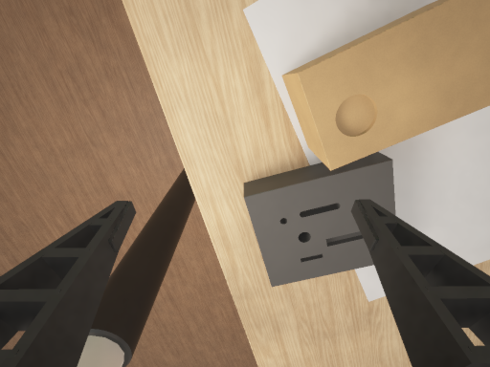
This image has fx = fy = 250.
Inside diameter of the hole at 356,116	0.029 metres
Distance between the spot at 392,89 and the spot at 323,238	0.148 metres
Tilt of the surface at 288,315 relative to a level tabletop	0 deg
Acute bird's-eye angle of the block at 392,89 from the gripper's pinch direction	24 deg
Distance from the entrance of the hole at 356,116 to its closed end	0.004 metres
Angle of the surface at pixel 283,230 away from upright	90 deg
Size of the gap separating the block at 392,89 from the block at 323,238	0.020 metres
